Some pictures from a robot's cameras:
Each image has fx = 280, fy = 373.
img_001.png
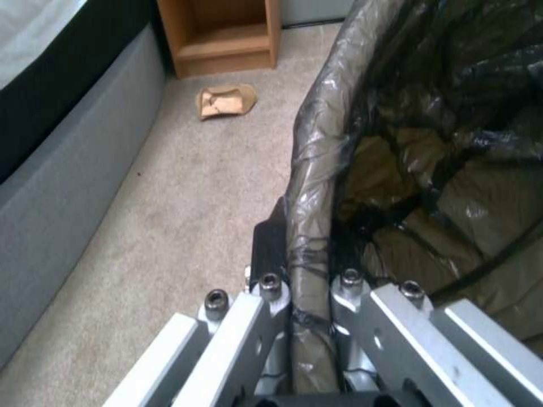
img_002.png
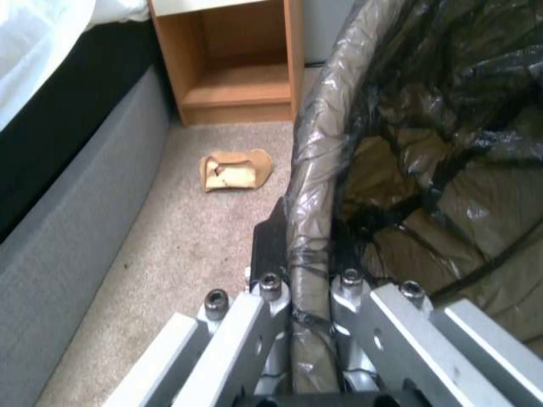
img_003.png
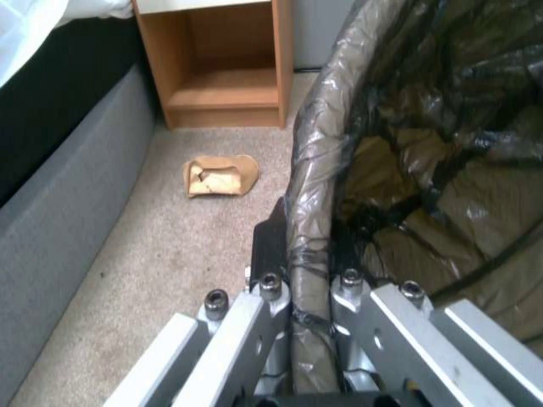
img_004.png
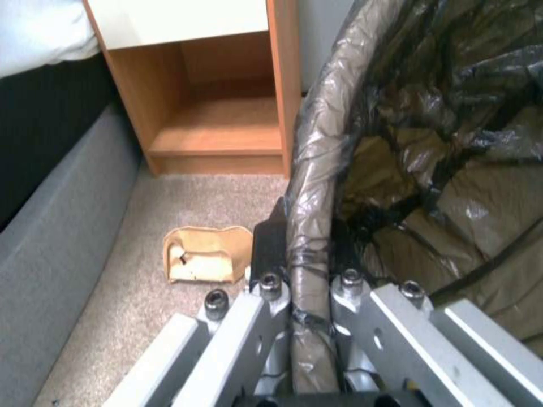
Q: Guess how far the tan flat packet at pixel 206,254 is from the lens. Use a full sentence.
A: The camera is separated from the tan flat packet at pixel 206,254 by 575 mm.
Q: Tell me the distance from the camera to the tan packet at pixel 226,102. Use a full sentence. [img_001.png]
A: The distance between the lens and the tan packet at pixel 226,102 is 935 mm.
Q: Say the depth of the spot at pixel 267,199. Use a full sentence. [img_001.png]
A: Looking through the camera, the spot at pixel 267,199 is about 699 mm away.
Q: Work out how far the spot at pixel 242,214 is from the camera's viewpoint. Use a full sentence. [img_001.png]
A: The depth at the spot at pixel 242,214 is 680 mm.
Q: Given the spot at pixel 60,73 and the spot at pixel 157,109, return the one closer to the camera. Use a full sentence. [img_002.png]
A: Between the spot at pixel 60,73 and the spot at pixel 157,109, the lens is nearest to the spot at pixel 60,73.
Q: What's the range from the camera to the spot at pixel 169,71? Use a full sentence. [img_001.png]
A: The spot at pixel 169,71 sits 1179 mm from the camera.
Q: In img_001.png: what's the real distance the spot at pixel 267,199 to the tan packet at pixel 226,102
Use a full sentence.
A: The distance from the spot at pixel 267,199 to the tan packet at pixel 226,102 is 370 mm.
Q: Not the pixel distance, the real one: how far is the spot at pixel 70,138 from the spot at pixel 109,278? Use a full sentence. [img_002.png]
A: The direct distance between the spot at pixel 70,138 and the spot at pixel 109,278 works out to 245 mm.
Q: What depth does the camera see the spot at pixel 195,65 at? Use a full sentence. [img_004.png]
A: The distance from the camera to the spot at pixel 195,65 is 954 mm.
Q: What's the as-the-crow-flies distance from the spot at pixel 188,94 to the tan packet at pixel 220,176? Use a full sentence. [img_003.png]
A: The tan packet at pixel 220,176 lies at a distance from the spot at pixel 188,94 of about 361 mm.
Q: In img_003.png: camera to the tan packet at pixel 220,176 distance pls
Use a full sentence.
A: The estimated depth of the tan packet at pixel 220,176 from the camera is 737 mm.
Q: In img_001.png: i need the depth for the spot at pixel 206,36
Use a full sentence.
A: Looking through the camera, the spot at pixel 206,36 is about 1223 mm away.
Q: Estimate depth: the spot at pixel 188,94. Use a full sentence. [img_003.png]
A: The camera sees the spot at pixel 188,94 at a depth of 967 mm.
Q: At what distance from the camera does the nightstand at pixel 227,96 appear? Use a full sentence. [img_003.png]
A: As far as I can tell, the nightstand at pixel 227,96 is 944 mm from the camera.
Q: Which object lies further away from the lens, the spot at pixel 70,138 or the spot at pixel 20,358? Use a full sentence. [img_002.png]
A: Between the spot at pixel 70,138 and the spot at pixel 20,358, the more distant from the lens is the spot at pixel 70,138.
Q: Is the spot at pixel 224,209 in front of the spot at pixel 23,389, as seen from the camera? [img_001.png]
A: no
